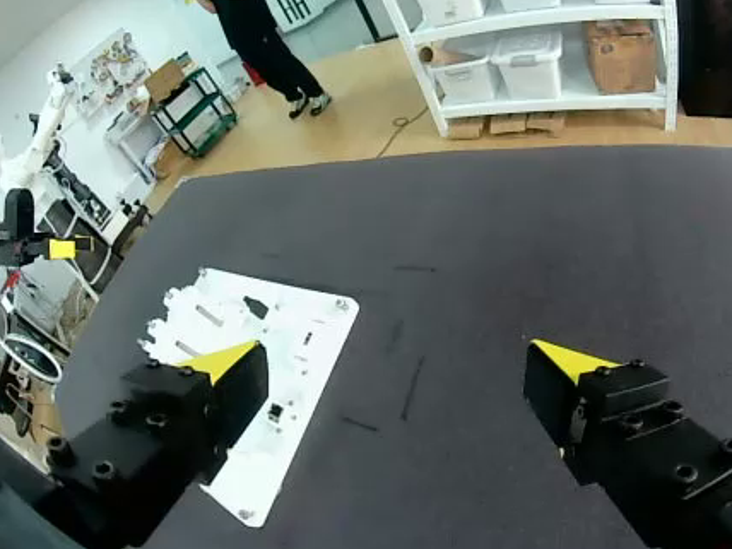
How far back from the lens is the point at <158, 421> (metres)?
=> Close to 0.062 m.
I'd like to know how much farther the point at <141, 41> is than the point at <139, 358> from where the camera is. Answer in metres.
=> Depth difference is 2.290 m.
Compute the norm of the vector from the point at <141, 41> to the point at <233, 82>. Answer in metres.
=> They're about 1.306 m apart.
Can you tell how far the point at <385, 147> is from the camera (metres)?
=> 1.739 m.
